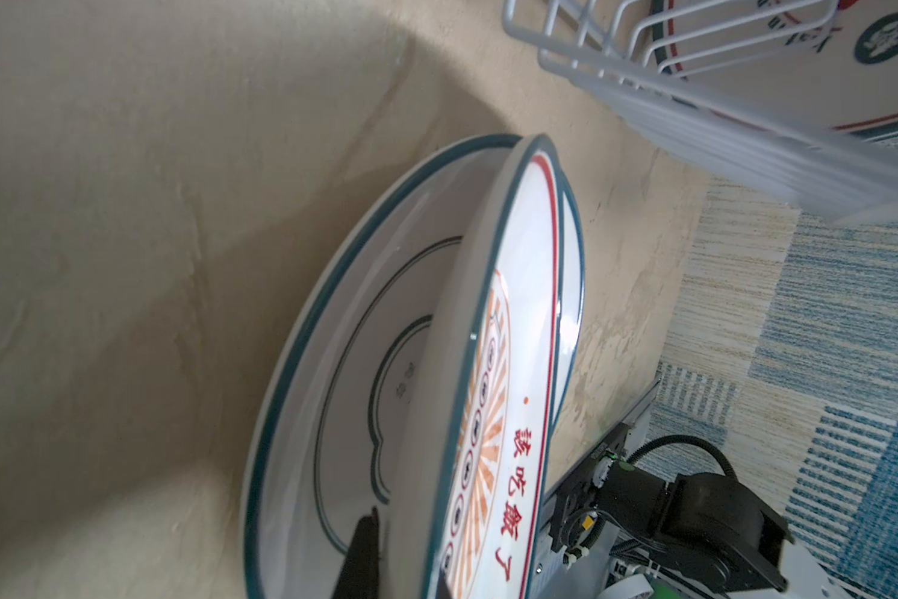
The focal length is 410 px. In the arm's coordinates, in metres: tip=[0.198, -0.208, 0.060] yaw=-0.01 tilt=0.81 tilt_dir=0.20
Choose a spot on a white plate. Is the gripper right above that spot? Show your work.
White plate: at (329, 425)
Spot straight below the gripper: (277, 449)
Error right in the image ≈ 0.015 m
Error up in the image ≈ 0.004 m
Image right, in the arm's axes = (cos(yaw), sin(yaw)) = (cos(-0.01), sin(-0.01)) = (1.000, -0.010)
Image up, in the arm's axes = (-sin(yaw), cos(yaw)) = (0.010, 1.000)
Move = error right × image right + error up × image up = 0.015 × (1.000, -0.010) + 0.004 × (0.010, 1.000) = (0.015, 0.004) m
Target = tip + move = (0.198, -0.208) + (0.015, 0.004) = (0.213, -0.204) m
Distance to move = √(0.015² + 0.004²) = 0.016 m
Lined up (within 0.02 m)? 0.016 < 0.02, so yes
